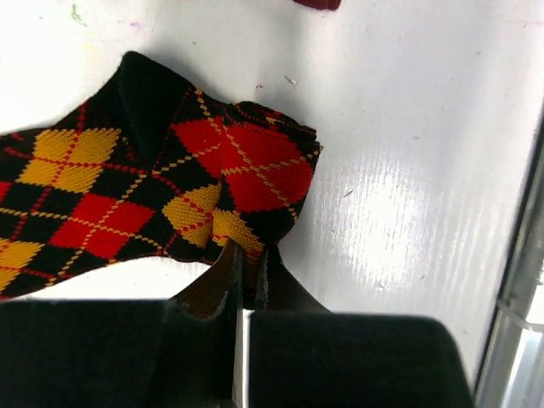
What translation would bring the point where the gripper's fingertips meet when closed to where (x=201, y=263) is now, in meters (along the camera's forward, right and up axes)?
(0.026, -0.031, -0.013)

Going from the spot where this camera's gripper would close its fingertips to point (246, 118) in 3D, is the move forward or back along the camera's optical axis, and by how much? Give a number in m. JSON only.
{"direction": "back", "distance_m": 0.029}

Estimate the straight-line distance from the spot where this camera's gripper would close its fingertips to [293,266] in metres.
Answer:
0.030

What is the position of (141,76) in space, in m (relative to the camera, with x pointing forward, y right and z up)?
(0.145, -0.057, 0.057)

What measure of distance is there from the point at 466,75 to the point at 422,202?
58 millimetres

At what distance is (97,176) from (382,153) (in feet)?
0.445

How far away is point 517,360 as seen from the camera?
16.3 centimetres

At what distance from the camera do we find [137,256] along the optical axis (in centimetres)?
16.8

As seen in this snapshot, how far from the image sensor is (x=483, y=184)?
0.150 m

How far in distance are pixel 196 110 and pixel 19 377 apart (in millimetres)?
132

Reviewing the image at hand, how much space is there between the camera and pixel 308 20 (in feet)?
0.476

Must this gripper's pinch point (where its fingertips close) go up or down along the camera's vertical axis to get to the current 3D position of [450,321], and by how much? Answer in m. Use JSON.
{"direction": "down", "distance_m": 0.040}

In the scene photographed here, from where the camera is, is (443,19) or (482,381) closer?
(443,19)

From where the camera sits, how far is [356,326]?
3.3 centimetres

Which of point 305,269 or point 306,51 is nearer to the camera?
point 306,51

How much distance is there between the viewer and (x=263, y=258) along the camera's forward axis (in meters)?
0.115

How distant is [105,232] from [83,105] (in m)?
0.061

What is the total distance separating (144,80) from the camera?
0.478ft

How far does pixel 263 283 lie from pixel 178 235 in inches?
3.18

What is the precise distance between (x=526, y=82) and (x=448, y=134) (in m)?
0.036

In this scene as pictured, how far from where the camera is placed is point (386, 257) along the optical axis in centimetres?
16.3

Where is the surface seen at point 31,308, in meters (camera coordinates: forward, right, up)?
(0.034, -0.025, -0.011)

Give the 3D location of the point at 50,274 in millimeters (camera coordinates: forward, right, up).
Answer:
(174, -117, -36)

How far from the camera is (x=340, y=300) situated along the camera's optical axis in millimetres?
170

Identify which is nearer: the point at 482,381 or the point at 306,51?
the point at 306,51
